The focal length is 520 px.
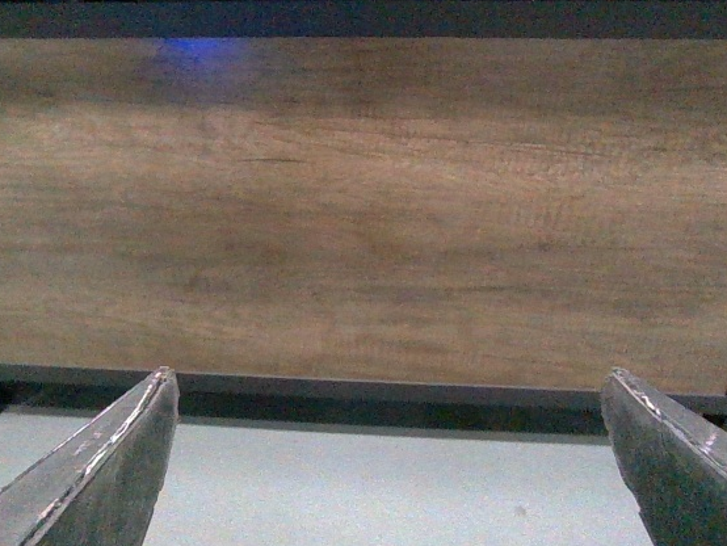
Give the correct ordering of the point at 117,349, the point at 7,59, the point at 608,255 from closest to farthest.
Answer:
the point at 7,59, the point at 608,255, the point at 117,349

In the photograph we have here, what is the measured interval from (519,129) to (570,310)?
228mm

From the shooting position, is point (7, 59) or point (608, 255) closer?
point (7, 59)

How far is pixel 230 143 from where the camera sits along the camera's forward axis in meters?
0.520

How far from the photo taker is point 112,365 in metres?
0.680

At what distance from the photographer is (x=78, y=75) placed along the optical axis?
0.488 meters

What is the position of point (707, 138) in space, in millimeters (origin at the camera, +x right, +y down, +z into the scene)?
(326, -128, 504)

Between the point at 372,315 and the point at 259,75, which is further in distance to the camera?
the point at 372,315

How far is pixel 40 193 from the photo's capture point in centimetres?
55.1

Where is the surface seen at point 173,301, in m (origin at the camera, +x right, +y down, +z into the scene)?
(-0.229, 0.034, 0.621)

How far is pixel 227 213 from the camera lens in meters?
0.559

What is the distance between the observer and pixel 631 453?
9.3 centimetres

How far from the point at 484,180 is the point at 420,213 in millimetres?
73

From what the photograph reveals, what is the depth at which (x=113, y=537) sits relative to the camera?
77 millimetres

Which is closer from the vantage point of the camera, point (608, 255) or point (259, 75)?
point (259, 75)

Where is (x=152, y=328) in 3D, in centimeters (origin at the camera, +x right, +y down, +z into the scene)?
(-26.5, 7.0, 64.5)

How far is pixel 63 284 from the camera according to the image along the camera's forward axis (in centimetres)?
61.2

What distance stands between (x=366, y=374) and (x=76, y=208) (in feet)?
1.305

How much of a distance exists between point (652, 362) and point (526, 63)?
1.309ft

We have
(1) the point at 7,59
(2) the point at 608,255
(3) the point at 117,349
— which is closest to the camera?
(1) the point at 7,59

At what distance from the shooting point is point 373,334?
0.641 m

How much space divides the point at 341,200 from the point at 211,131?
0.148 meters

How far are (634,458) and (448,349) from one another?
56.3 cm
